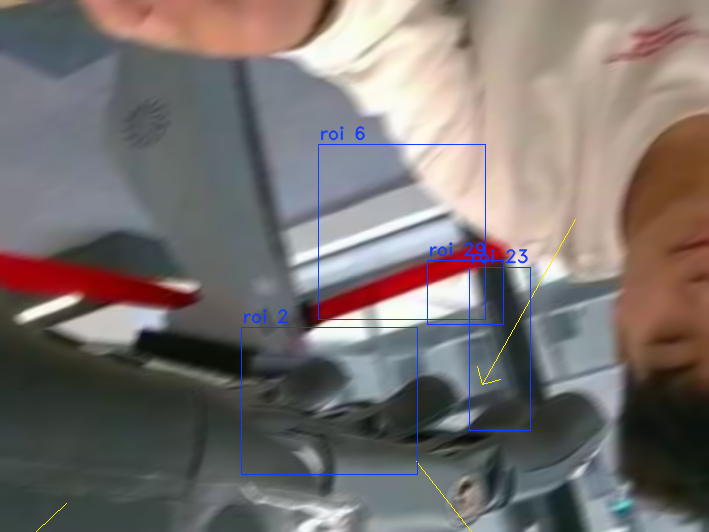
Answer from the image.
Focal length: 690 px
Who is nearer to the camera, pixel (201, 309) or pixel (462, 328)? Pixel (201, 309)
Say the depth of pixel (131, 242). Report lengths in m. 3.34 m
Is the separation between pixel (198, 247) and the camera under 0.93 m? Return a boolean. False
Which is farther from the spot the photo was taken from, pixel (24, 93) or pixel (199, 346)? Pixel (24, 93)
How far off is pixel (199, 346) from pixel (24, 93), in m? 1.28 m
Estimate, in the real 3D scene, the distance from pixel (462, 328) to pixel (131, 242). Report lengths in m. 1.77 m
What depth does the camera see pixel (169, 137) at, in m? 1.31 m
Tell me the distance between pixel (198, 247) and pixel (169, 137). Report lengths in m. 0.22 m
